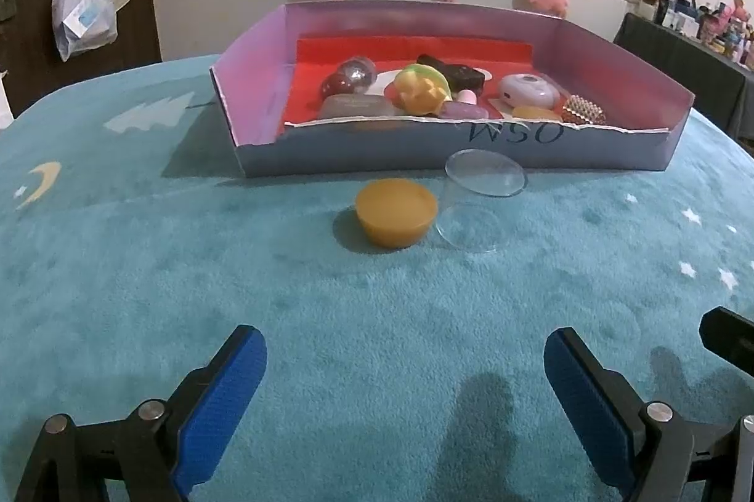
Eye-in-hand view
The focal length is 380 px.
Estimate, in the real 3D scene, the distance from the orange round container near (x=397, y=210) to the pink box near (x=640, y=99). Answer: ~0.252 metres
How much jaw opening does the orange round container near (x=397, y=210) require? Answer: ~0.035 metres
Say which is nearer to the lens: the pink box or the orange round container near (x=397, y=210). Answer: The orange round container
